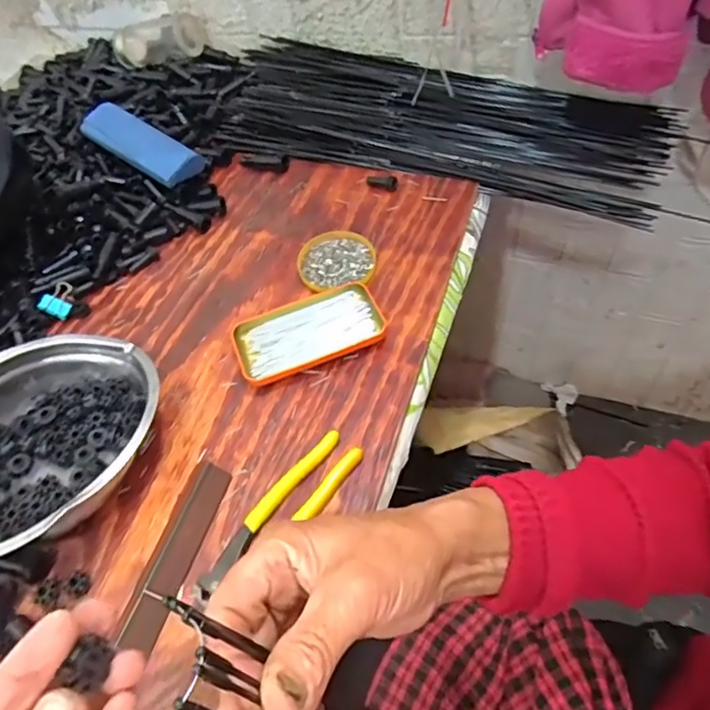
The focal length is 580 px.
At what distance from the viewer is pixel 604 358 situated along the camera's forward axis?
4.232 ft

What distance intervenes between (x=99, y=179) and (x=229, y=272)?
8.60 inches

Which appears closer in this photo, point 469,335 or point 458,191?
point 458,191

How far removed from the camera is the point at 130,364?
55.0 centimetres

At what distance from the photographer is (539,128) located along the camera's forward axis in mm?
733

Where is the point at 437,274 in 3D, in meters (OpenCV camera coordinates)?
(0.087, -0.088, 0.623)

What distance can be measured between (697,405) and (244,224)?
1125mm

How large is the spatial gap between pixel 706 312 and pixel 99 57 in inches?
45.85

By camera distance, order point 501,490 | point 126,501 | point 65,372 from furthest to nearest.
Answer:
point 65,372 → point 126,501 → point 501,490

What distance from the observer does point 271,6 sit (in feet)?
2.73

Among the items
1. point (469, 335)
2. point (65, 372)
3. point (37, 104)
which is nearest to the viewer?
point (65, 372)

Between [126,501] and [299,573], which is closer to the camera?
[299,573]

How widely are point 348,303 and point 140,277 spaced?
25.2 cm

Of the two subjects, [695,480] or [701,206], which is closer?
[695,480]

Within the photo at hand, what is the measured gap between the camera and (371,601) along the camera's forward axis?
25.4 cm

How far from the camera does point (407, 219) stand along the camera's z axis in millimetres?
679

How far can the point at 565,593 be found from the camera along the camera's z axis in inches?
13.19

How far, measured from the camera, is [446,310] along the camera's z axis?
62.6cm

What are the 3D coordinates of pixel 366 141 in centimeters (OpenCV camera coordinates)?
(1.4, -28.1, 74.8)

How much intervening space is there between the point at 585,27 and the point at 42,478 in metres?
0.66

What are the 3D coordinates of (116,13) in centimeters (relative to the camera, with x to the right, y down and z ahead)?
(-40.7, -58.4, 93.1)

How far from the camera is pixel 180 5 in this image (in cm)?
87.3

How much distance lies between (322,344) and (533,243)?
2.091 ft
